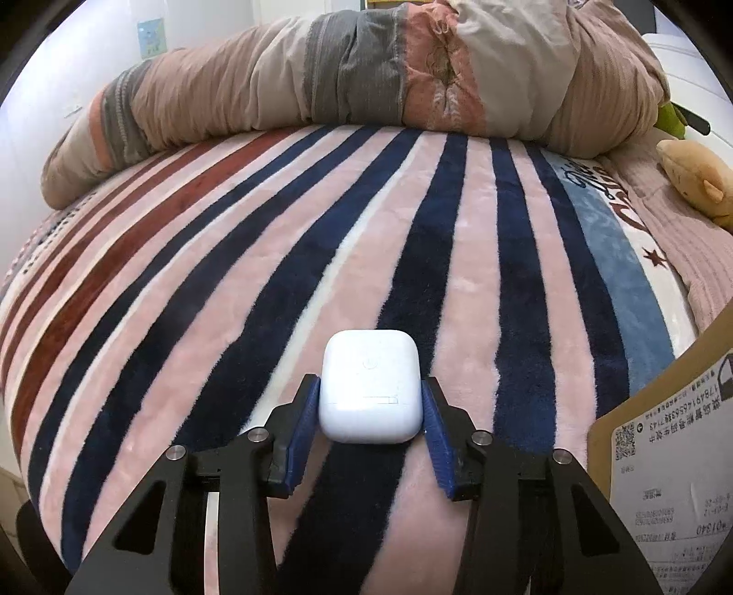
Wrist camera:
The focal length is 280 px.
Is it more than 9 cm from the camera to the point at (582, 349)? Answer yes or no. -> Yes.
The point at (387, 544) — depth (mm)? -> About 80 mm from the camera.
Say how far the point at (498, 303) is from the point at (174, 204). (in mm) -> Best guess: 348 mm.
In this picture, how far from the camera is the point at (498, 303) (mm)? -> About 152 mm from the camera.
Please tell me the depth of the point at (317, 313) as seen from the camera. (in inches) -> Close to 6.0 in.
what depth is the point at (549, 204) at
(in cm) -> 23.1 cm.
